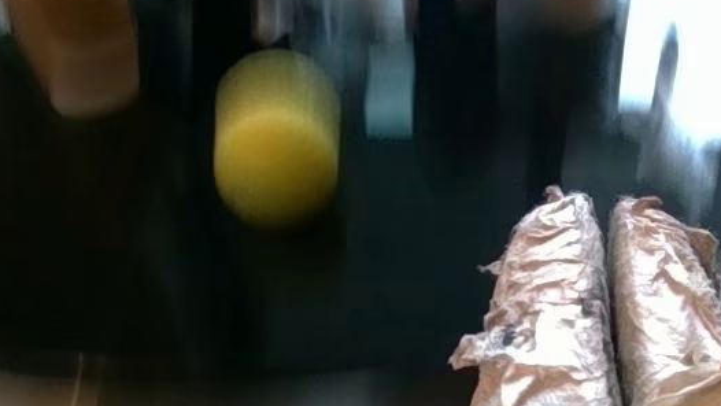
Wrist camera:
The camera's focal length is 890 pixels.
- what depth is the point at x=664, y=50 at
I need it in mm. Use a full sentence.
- The point at x=664, y=50 is at a depth of 638 mm.
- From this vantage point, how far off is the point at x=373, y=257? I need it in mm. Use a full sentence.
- Looking through the camera, the point at x=373, y=257 is about 496 mm away.
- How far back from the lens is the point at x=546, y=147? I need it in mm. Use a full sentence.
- From where the picture was taken, the point at x=546, y=147 is about 559 mm away.
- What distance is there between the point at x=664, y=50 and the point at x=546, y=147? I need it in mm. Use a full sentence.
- The direct distance between the point at x=664, y=50 and the point at x=546, y=147 works out to 154 mm.
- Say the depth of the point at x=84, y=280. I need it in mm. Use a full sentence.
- The picture puts the point at x=84, y=280 at a depth of 507 mm.
